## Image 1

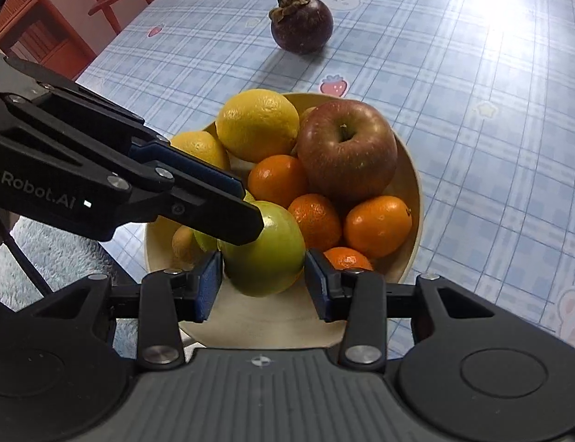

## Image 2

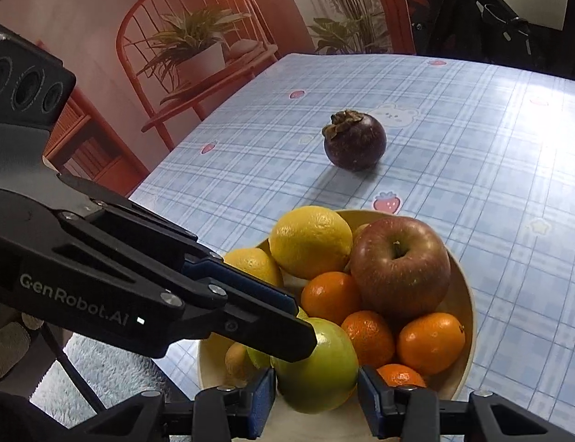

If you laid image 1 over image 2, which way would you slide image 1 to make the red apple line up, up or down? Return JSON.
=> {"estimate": "down"}
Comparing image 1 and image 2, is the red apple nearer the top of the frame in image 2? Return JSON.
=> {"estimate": "no"}
